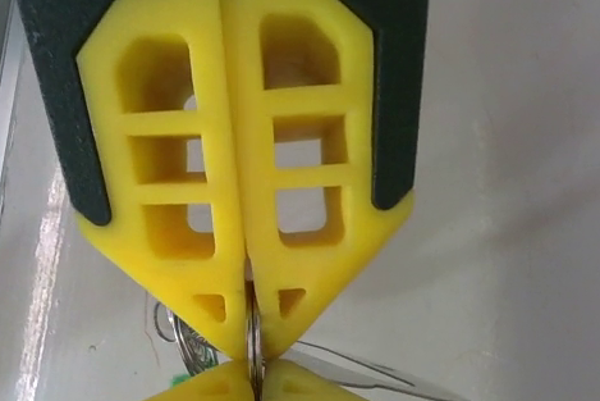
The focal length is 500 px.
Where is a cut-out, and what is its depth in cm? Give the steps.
Location: (301, 57)
Opposite edges: (261, 52), (334, 47)
Size in the image = √((334 - 261)² + (52 - 47)²) = 73 px
Real size ≈ 1.0 cm
Depth = focal length × real size / size in the image = 500 × 1.0 / 73 = 6.8 cm
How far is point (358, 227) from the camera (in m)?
0.078
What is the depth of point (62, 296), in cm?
24.1
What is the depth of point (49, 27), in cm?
6.7
